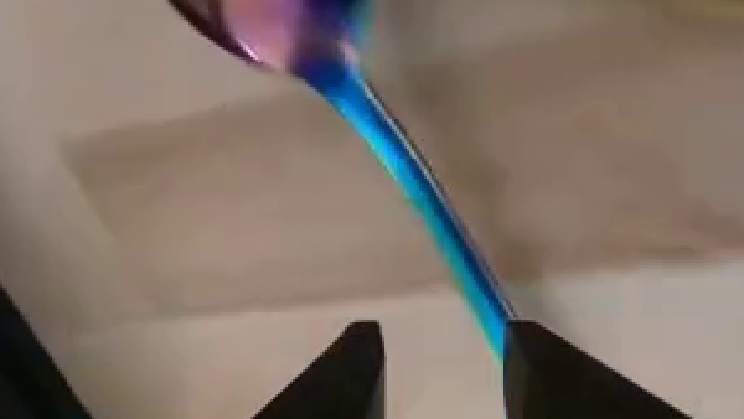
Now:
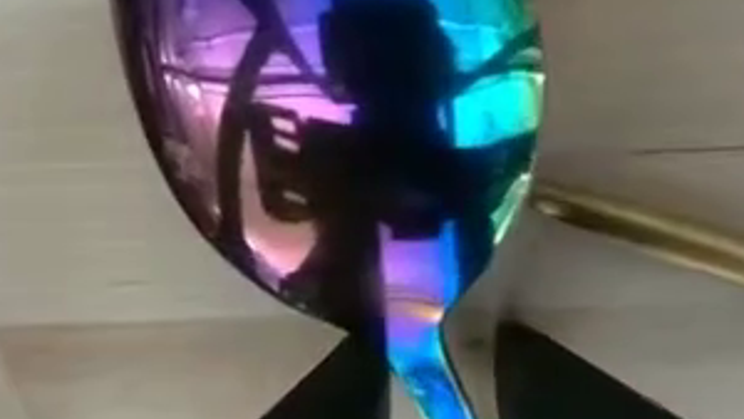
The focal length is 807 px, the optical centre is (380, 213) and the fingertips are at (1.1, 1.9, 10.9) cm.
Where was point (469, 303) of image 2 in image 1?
[405, 57]
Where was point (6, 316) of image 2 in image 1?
[71, 128]
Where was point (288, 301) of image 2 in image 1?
[261, 65]
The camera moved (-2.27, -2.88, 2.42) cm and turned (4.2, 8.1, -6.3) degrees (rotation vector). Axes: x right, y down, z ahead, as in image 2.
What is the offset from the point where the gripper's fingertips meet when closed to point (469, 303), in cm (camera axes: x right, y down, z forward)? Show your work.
Match in image 1: (405, 57)
Lens distortion: small
With the camera's turn undone = (405, 57) rotated by (-4.2, -8.1, 6.3) degrees = (305, 114)
Shift in y = 114 - 303 = -189 px
Pixels from centre = 114 - 213 = -99 px
Depth = (focal length · move down - pixels from centre · move ahead) / shift = (807 · (-2.88) - (-99) · 2.42) / (-189) = (-2324.16 - (-239.58)) / (-189) = -2084.58 / (-189) = 11.0 cm
Right of the camera = (x - centre x) · depth / focal length = (469 - 380) · 11.0 / 807 = 1.2 cm
Down from the camera = (y - centre y) · depth / focal length = (303 - 213) · 11.0 / 807 = 1.2 cm
From the fingertips = (right, down, depth) - fingertips = (1.2, 1.2, 11.0) - (1.1, 1.9, 10.9) = (0.1, -0.7, 0.1) cm
Between the fingers? yes
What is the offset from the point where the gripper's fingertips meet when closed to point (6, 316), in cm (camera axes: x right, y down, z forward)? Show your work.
Match in image 1: (71, 128)
Lens distortion: small
With the camera's turn undone = (71, 128) rotated by (-4.2, -8.1, 6.3) degrees = (-56, 142)
Shift in y = 142 - 316 = -174 px
Pixels from centre = 142 - 213 = -71 px
Depth = (focal length · move down - pixels from centre · move ahead) / shift = (807 · (-2.88) - (-71) · 2.42) / (-174) = (-2324.16 - (-171.82)) / (-174) = -2152.34 / (-174) = 12.4 cm
Right of the camera = (x - centre x) · depth / focal length = (6 - 380) · 12.4 / 807 = -5.7 cm
Down from the camera = (y - centre y) · depth / focal length = (316 - 213) · 12.4 / 807 = 1.6 cm
From the fingertips = (right, down, depth) - fingertips = (-5.7, 1.6, 12.4) - (1.1, 1.9, 10.9) = (-6.8, -0.3, 1.5) cm
Between the fingers? no
